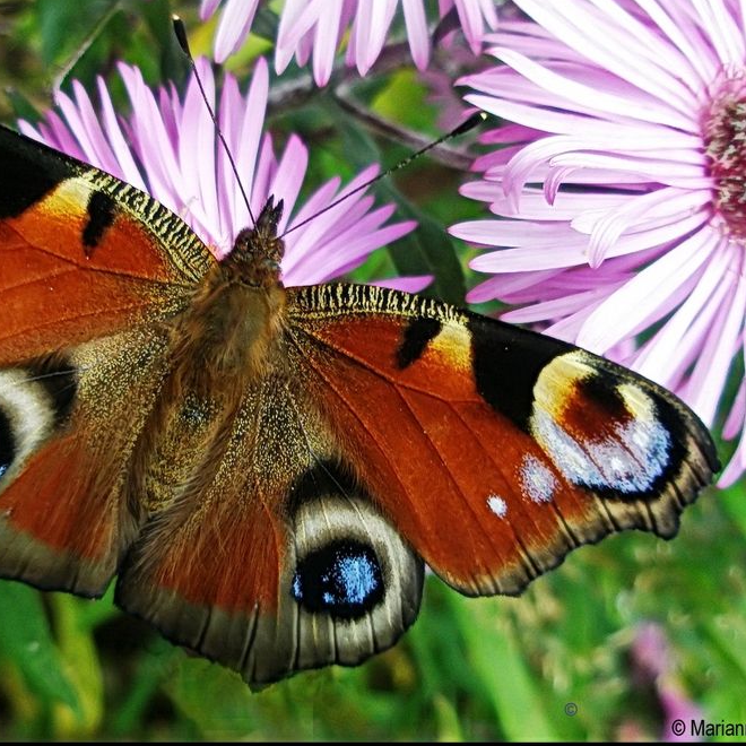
The range from the camera to the peacock butterfly is 98 mm.
From the lens, the point at (22, 482) is about 95 mm away.
In this image, the depth of the purple-pink daisy-like flower near (206, 172) is roughly 110 mm.
From the look of it, the point at (588, 36) is 103 mm from the camera.
The range from the camera to the point at (291, 40) is 104 mm.
The straight-line distance between the point at (291, 40) and the peacock butterfly near (201, 396) is 23 mm.
From the look of it, the point at (35, 474) is 96 mm from the camera.
